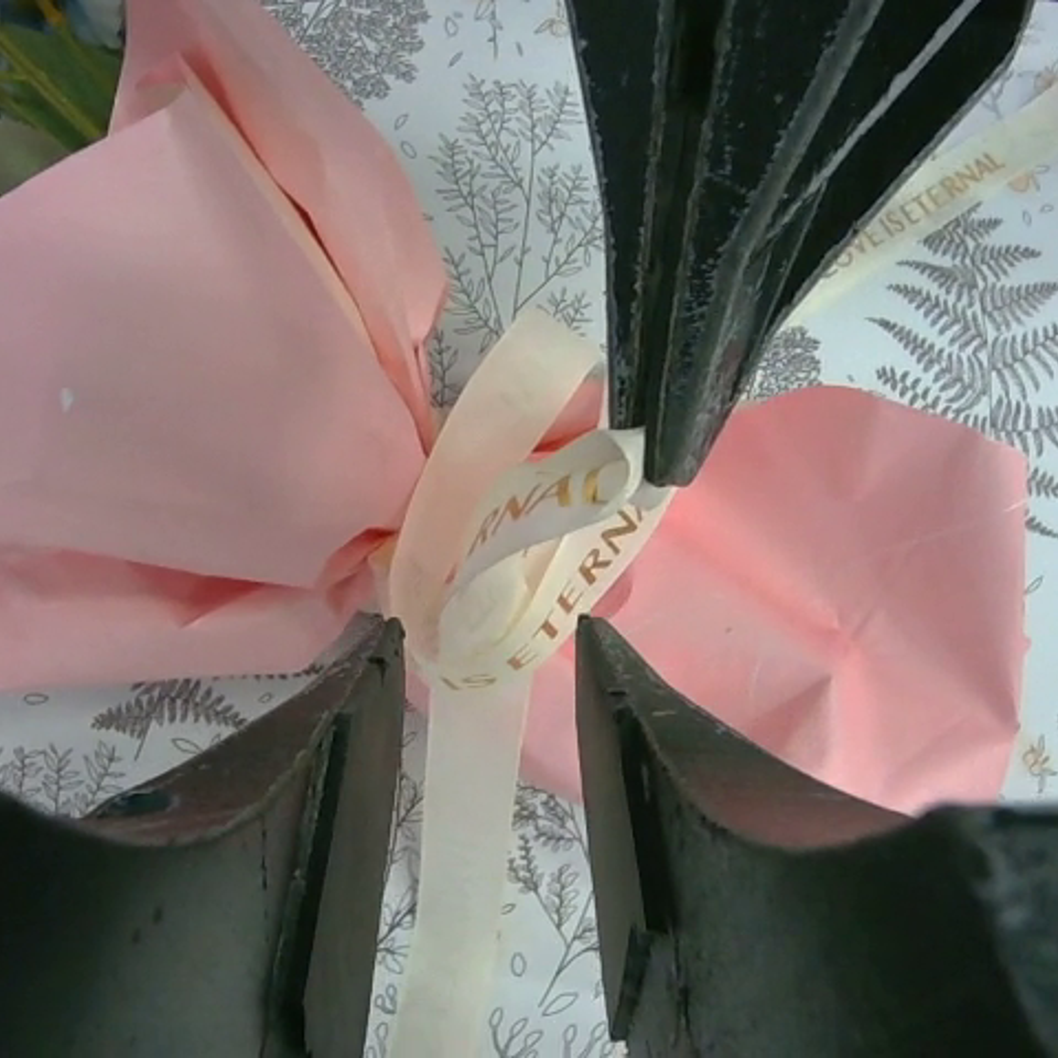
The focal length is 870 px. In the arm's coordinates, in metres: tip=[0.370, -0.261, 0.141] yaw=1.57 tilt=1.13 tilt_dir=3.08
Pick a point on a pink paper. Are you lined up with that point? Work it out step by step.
Pink paper: pixel (104, 439)
Going straight down, the gripper lands at: (448, 690)
Error right in the picture ≈ -0.071 m
Error up in the picture ≈ 0.041 m
Picture right, in the arm's axes = (cos(yaw), sin(yaw)) = (cos(1.57), sin(1.57)) = (0.001, 1.000)
Picture up, in the arm's axes = (-sin(yaw), cos(yaw)) = (-1.000, 0.001)
Move = error right · picture right + error up · picture up = -0.071 · (0.001, 1.000) + 0.041 · (-1.000, 0.001) = (-0.041, -0.071) m
New position = tip + move = (0.370, -0.261) + (-0.041, -0.071) = (0.329, -0.332) m
Distance to move = √((-0.041)² + (-0.071)²) = 0.082 m
Lined up (within 0.02 m)? 0.082 ≥ 0.02, so no
